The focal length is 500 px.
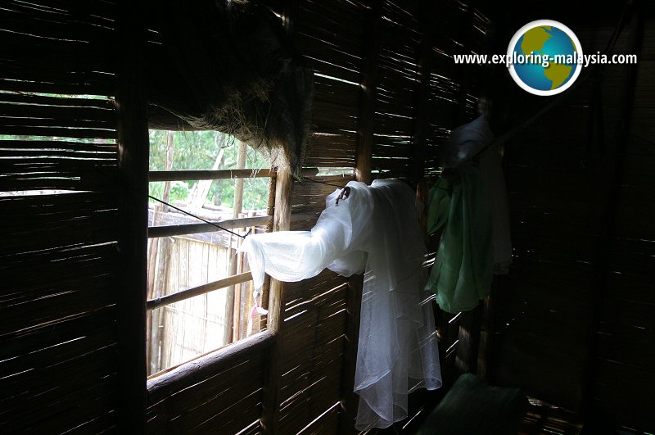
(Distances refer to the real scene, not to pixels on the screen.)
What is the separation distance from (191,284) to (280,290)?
8.16 feet

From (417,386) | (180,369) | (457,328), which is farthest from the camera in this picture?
(457,328)

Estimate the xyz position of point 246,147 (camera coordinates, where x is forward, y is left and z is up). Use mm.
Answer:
(2682, 435, 380)

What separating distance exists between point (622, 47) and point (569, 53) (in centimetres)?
43

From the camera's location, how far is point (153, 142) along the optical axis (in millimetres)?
4582

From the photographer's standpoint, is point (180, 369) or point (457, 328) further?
point (457, 328)

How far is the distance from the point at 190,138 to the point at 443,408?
326 centimetres

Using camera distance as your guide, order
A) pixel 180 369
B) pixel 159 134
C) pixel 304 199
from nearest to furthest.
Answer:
pixel 180 369, pixel 304 199, pixel 159 134

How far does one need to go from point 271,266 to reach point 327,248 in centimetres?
28

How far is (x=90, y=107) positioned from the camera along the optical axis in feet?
5.31

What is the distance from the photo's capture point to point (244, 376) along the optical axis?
2.47 m

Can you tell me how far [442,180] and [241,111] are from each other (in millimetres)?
1963

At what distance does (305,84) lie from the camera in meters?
2.16

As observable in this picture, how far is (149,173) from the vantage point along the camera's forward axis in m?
1.84

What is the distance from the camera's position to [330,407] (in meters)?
3.31

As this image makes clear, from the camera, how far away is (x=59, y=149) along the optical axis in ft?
5.13

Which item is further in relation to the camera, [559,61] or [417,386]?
[559,61]

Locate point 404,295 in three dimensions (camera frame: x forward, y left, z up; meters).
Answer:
(2.98, -0.46, -0.47)

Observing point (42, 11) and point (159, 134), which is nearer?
point (42, 11)

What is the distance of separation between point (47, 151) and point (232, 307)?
3.13m

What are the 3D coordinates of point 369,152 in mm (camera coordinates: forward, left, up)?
(3166, -268, 412)

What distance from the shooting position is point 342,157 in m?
2.99

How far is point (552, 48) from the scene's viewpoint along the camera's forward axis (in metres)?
4.73
